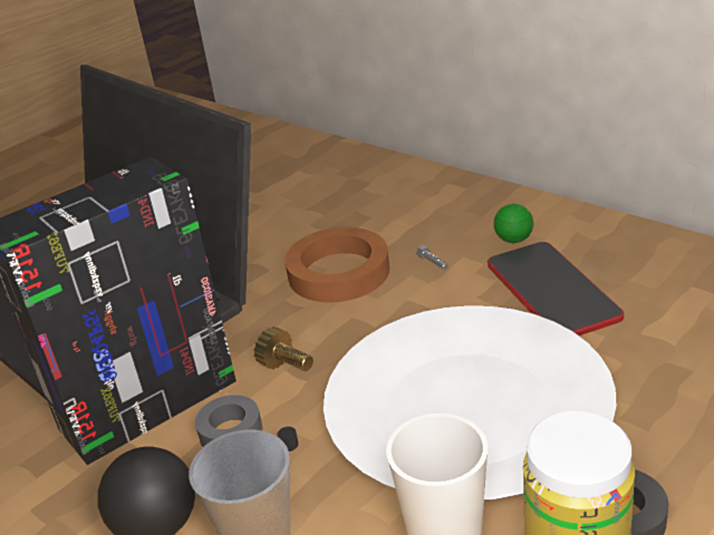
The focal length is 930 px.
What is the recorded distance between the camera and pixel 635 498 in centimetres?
68.4

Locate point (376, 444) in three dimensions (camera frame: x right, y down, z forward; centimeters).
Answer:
(1.6, 14.5, 75.8)

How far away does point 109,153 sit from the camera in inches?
42.07

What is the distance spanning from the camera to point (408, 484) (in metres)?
0.589

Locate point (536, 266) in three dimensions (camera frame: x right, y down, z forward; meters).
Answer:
(0.184, -0.001, 0.949)

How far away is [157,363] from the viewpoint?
0.797 m

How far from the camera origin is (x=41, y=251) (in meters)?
0.690

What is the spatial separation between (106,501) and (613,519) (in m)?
0.358

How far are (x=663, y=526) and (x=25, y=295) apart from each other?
495 millimetres

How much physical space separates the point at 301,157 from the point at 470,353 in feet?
1.600

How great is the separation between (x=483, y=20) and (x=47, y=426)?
2.449 ft

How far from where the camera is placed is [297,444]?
2.556ft

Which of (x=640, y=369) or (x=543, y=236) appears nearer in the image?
(x=640, y=369)

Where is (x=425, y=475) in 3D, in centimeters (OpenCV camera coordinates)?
(4.9, 14.7, 65.4)

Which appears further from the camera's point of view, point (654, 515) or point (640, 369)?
point (640, 369)

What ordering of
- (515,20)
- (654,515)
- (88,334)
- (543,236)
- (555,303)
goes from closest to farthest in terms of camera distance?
(654,515)
(88,334)
(555,303)
(543,236)
(515,20)

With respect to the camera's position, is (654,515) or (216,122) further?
(216,122)

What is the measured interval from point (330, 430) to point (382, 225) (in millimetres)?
362

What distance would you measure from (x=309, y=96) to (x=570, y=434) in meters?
1.037

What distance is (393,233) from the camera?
3.453 ft

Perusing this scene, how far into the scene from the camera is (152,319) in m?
0.776

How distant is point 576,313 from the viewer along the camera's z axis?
0.876m

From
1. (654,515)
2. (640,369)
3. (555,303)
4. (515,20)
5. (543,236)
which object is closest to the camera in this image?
(654,515)
